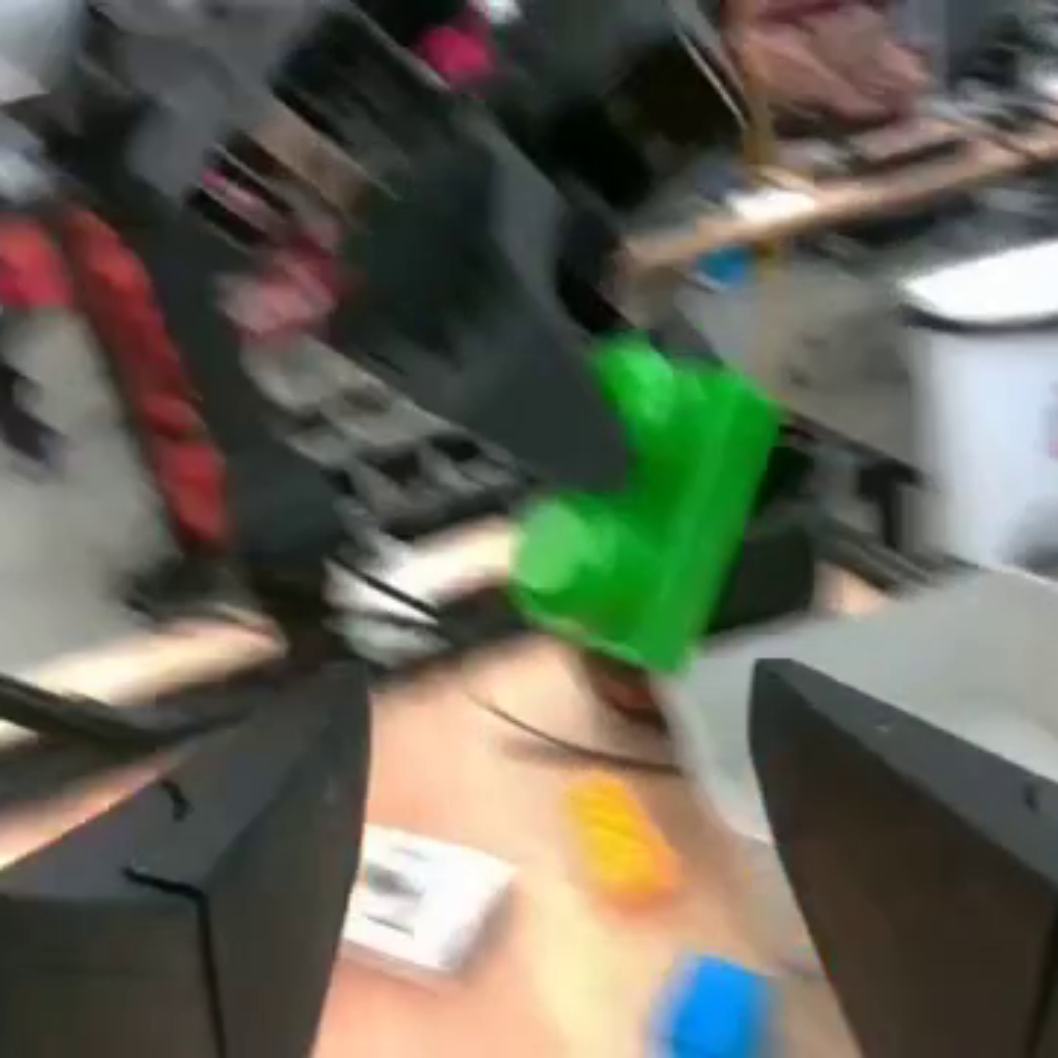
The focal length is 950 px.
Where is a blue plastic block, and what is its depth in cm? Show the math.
Position in the image: (718, 1003)
Endpoints: (665, 1006), (774, 1006)
Apparent span = 774 - 665 = 109 px
True span ≈ 4.0 cm
Distance = focal length · true span / apparent span = 950 · 4.0 / 109 = 34.9 cm
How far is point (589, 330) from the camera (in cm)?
25.8
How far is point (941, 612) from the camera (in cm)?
47.1
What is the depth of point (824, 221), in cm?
223.5
